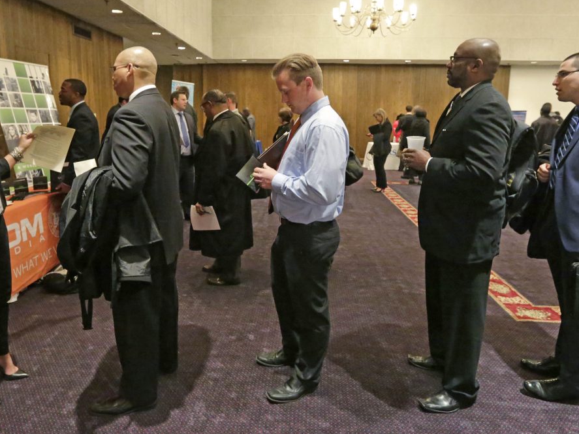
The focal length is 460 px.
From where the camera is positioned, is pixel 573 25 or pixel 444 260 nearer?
pixel 444 260

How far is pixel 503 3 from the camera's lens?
10.5 meters

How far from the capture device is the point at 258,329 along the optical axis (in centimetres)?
289

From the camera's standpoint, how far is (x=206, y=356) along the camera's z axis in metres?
2.54

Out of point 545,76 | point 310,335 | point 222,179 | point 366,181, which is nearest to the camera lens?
point 310,335

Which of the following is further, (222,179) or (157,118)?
(222,179)

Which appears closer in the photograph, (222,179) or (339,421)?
(339,421)

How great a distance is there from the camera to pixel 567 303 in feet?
6.93

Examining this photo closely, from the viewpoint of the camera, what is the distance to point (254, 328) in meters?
2.89

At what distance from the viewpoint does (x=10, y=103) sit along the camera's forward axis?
3.95 meters

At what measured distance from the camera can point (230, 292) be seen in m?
3.50

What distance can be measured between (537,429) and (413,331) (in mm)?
990

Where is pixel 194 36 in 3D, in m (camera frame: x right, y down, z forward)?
(-1.86, -3.53, 8.99)

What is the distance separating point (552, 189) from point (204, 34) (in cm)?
933

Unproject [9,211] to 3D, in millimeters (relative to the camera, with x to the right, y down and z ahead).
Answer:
(-1869, -39, 3051)

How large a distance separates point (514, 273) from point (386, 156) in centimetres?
425

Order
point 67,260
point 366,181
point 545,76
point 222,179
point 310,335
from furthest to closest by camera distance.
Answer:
point 545,76, point 366,181, point 222,179, point 310,335, point 67,260

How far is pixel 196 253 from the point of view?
4438 mm

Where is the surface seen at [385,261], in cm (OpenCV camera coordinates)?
(90, 42, 435)

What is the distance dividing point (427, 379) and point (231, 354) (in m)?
1.05

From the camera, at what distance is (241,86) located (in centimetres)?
1190

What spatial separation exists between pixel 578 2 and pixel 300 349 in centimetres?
1179

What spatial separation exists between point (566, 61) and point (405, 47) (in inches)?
369
